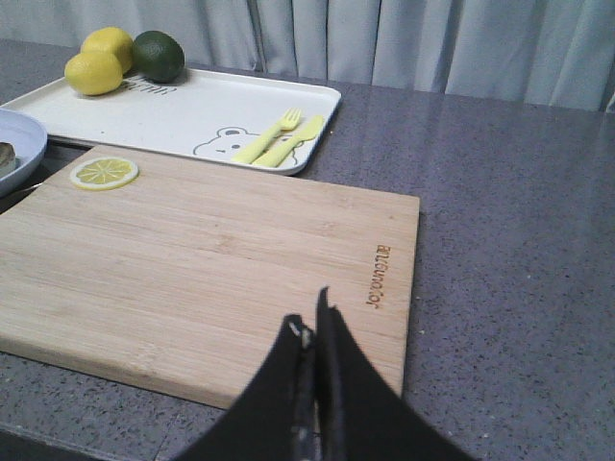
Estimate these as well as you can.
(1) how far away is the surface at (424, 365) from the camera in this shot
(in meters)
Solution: ~0.30 m
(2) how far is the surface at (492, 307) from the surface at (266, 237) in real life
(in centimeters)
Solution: ~17 cm
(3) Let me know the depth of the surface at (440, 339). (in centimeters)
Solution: ~32 cm
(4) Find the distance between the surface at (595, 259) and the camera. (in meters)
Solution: ~0.40 m
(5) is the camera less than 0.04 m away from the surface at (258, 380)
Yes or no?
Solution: no
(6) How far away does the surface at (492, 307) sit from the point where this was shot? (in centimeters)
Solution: ~34 cm
